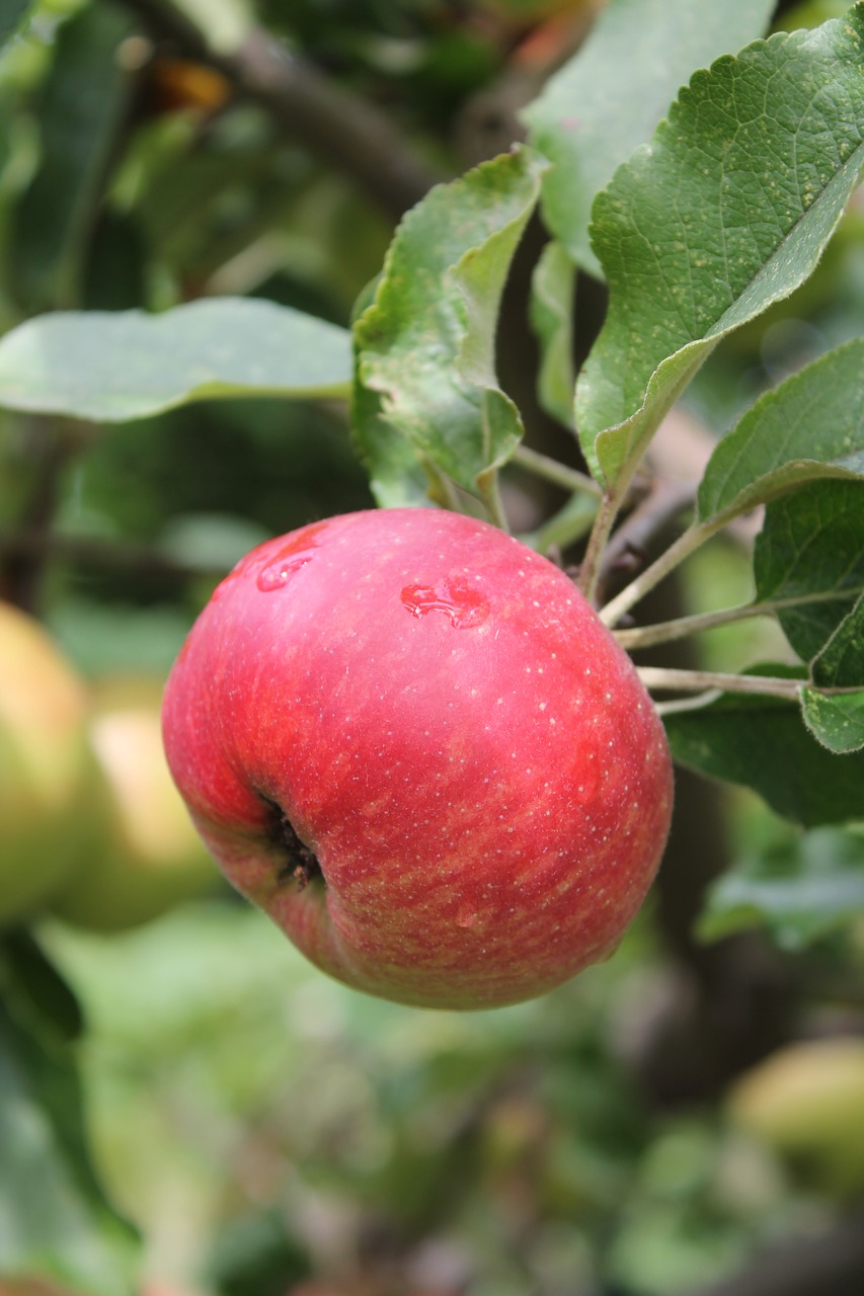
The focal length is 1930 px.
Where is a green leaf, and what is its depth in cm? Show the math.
Location: (445, 325)
Endpoints: (391, 489), (479, 167)
Apparent span = sqrt((479 - 391)^2 + (489 - 167)^2) = 334 px
Physical span: about 4.9 cm
Depth = focal length * physical span / apparent span = 1930 * 4.9 / 334 = 28.3 cm
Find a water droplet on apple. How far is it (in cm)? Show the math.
Location: (448, 601)
Endpoints: (401, 593), (488, 610)
Apparent span = sqrt((488 - 401)^2 + (610 - 593)^2) = 89 px
Physical span: about 1.1 cm
Depth = focal length * physical span / apparent span = 1930 * 1.1 / 89 = 23.9 cm
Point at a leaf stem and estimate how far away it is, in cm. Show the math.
Location: (714, 621)
Endpoints: (618, 639), (851, 592)
Apparent span = sqrt((851 - 618)^2 + (639 - 592)^2) = 238 px
Physical span: about 3.4 cm
Depth = focal length * physical span / apparent span = 1930 * 3.4 / 238 = 27.6 cm
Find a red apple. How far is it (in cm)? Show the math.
Location: (420, 758)
Endpoints: (234, 572), (611, 949)
Apparent span = sqrt((611 - 234)^2 + (949 - 572)^2) = 533 px
Physical span: about 6.9 cm
Depth = focal length * physical span / apparent span = 1930 * 6.9 / 533 = 25.0 cm
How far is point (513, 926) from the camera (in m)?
0.25
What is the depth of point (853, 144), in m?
0.24
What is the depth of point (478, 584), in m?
0.25
